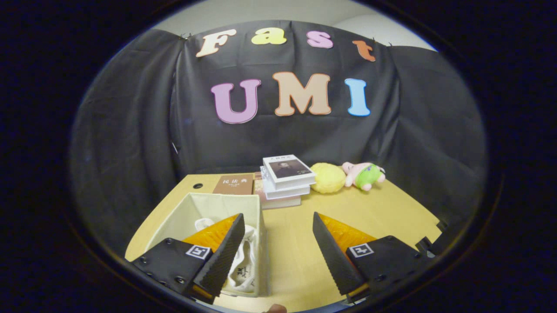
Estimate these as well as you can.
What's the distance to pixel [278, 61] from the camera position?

about 26.1 inches

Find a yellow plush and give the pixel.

[327, 178]

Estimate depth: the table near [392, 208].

about 16.3 inches

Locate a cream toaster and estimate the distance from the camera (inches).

not found

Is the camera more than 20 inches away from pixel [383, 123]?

yes

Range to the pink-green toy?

about 22.2 inches

